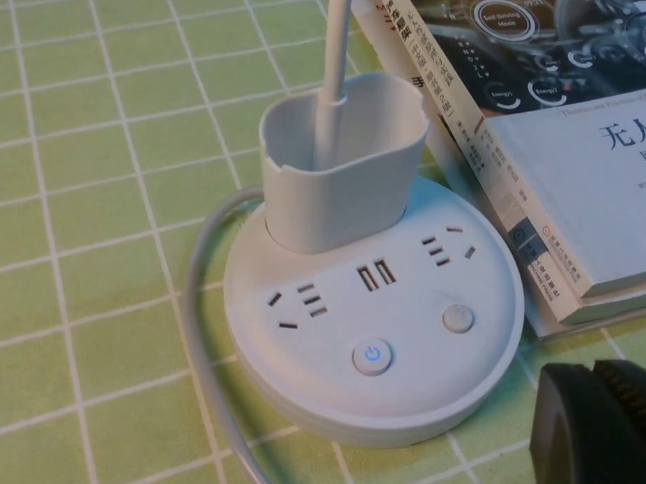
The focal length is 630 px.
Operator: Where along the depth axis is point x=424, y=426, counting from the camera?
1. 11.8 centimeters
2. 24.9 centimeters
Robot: 2
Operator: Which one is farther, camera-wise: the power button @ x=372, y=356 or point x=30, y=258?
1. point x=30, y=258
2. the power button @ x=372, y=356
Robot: 1
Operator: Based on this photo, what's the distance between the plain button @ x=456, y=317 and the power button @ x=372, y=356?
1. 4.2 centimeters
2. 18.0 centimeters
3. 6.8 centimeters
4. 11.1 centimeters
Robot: 1
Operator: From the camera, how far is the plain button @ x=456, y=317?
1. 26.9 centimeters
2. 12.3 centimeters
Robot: 1
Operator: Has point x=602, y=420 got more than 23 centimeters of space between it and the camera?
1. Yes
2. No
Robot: 2
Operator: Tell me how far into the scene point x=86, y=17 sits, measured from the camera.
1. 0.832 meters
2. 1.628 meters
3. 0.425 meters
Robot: 3
